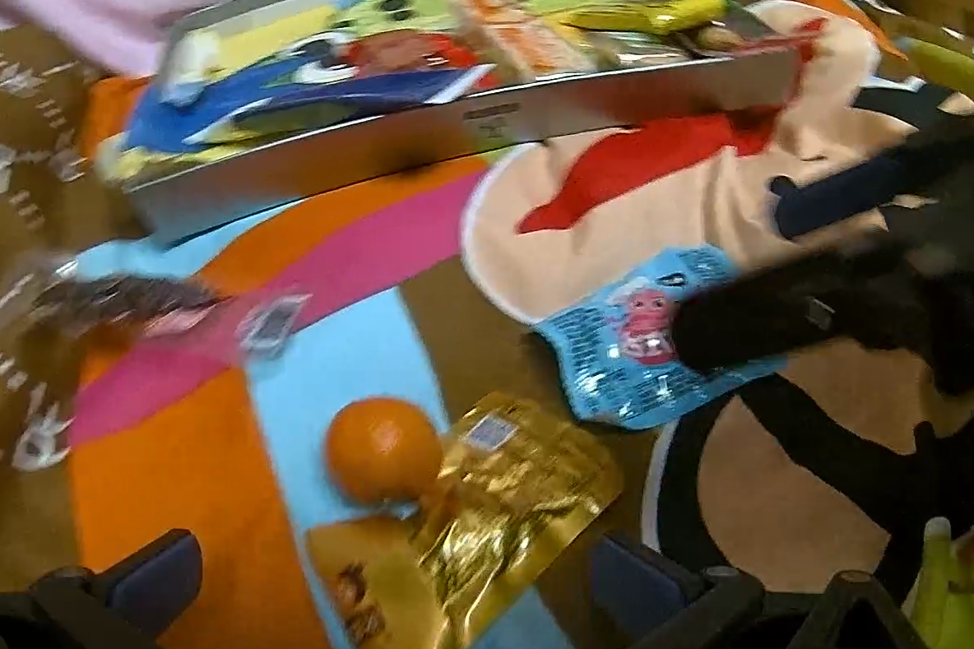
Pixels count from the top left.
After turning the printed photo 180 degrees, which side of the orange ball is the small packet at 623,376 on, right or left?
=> left
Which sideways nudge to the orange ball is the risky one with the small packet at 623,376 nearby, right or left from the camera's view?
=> right
